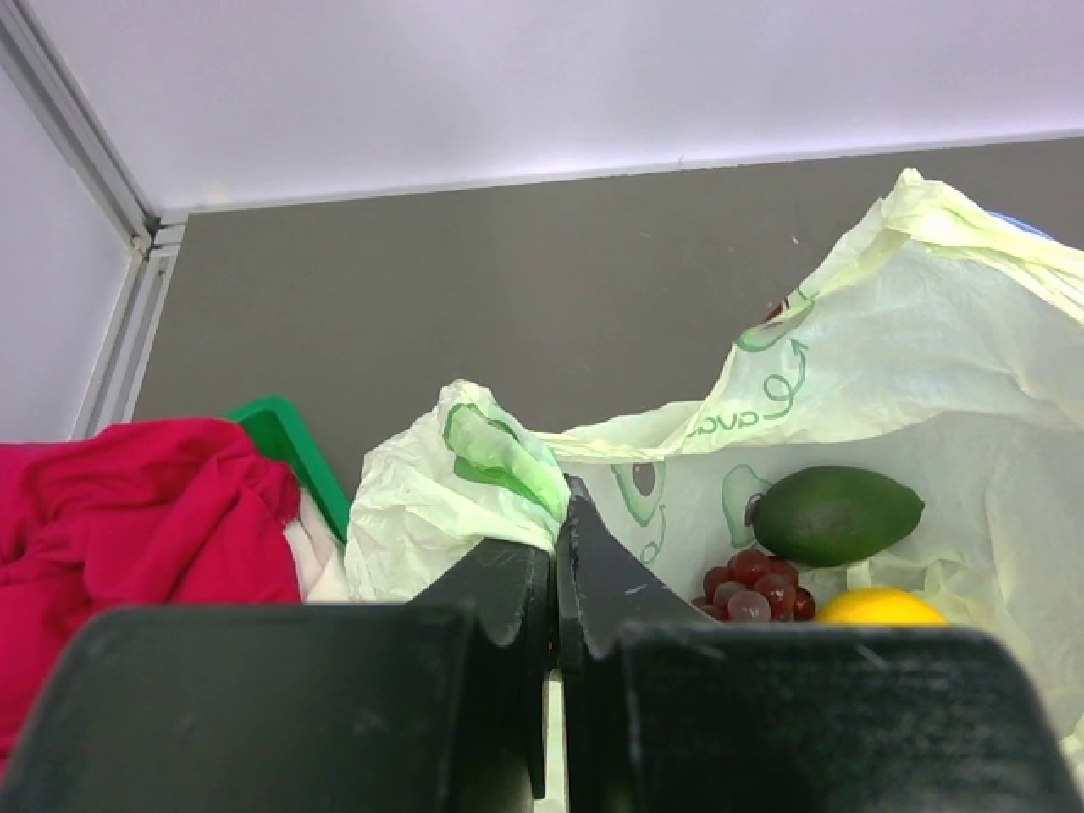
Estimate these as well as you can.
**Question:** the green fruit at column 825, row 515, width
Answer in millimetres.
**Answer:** 55

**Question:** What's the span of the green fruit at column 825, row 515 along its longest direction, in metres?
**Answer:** 0.093

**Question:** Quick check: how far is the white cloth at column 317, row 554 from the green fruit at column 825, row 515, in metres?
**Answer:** 0.292

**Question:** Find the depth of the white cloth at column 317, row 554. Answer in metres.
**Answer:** 0.387

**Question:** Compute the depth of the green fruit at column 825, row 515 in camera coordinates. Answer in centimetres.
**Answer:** 36.7

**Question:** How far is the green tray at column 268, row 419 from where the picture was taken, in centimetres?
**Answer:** 41.9

